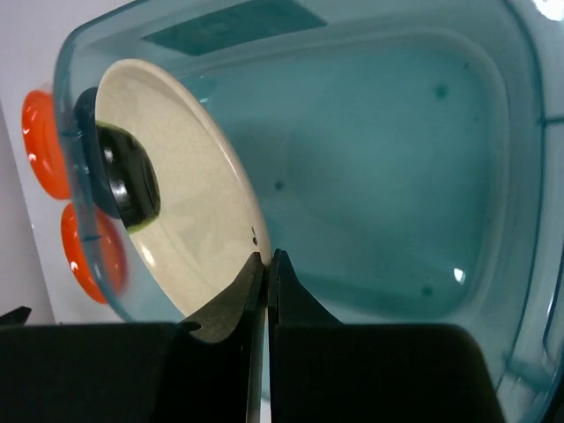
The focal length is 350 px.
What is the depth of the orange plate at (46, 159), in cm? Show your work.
Physical span ≈ 14.8 cm
Opposite edges: (32, 91), (52, 196)
Span in pixels = √((52 − 32)² + (196 − 91)²) = 107 px
Distance = focal length × physical span / span in pixels = 350 × 14.8 / 107 = 48.4 cm
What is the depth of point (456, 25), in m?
0.185
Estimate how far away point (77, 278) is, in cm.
53.1
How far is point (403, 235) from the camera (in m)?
0.233
